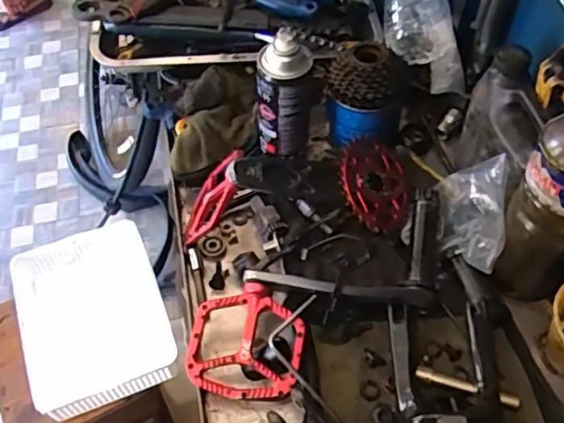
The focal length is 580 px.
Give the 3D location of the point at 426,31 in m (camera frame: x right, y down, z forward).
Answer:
(0.191, -0.237, 0.770)

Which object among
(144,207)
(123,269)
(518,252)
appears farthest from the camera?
(144,207)

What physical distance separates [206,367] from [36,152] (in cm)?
159.8

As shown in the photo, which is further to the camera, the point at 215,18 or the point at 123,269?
the point at 123,269

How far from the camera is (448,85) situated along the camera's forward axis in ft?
2.440

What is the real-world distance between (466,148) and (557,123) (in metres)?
0.188

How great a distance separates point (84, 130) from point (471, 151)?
155.3cm

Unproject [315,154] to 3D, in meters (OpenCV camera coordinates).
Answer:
(0.042, -0.073, 0.747)

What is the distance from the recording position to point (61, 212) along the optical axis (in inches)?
70.85

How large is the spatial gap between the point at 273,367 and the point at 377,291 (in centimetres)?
13.4

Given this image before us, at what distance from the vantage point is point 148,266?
123.0 cm

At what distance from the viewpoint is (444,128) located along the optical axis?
77.7 centimetres

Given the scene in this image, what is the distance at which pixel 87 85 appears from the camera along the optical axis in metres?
2.068

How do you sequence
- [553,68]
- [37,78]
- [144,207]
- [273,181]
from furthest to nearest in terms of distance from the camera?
[37,78], [144,207], [273,181], [553,68]

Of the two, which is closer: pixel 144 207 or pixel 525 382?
pixel 525 382

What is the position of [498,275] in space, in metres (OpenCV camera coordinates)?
(0.228, 0.068, 0.613)

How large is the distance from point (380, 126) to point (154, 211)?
115.6cm

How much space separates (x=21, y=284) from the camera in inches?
46.92

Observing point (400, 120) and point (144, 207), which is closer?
point (400, 120)

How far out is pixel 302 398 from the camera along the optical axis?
56.5cm

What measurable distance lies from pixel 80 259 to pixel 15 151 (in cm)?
95.9

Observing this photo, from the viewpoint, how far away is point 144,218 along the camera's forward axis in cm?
175.0

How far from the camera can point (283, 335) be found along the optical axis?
609 mm
